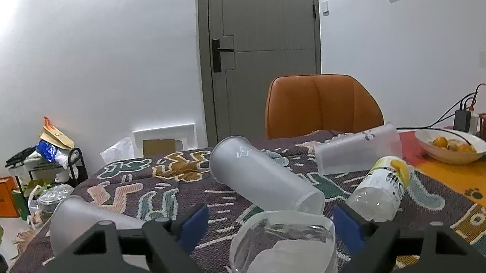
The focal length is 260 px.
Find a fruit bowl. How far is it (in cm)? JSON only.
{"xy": [425, 136], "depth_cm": 56.7}
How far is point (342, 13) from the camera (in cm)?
143.5
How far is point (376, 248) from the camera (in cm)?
7.7
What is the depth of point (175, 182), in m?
0.432
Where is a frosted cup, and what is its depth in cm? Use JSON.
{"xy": [237, 165], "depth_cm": 36.0}
